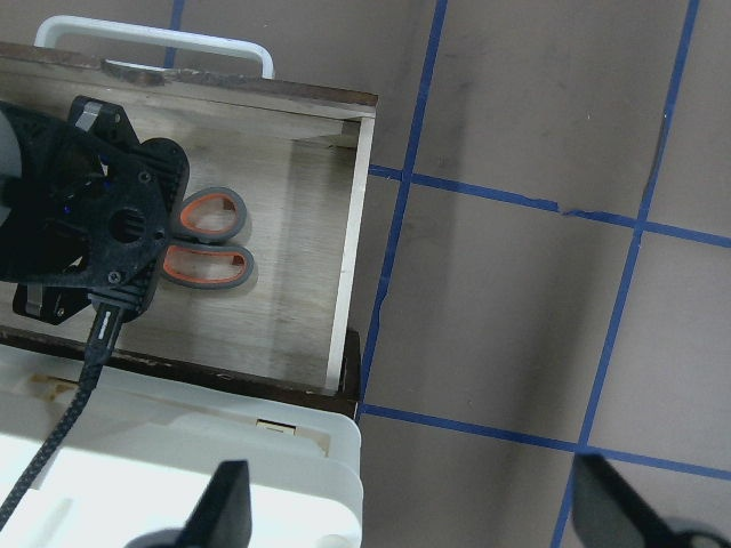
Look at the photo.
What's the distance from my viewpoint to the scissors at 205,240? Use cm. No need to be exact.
40
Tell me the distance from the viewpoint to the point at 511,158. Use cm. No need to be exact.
52
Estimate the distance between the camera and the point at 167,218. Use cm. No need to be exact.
25
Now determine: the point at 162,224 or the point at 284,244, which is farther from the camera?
point at 284,244
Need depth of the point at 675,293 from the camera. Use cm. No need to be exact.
54
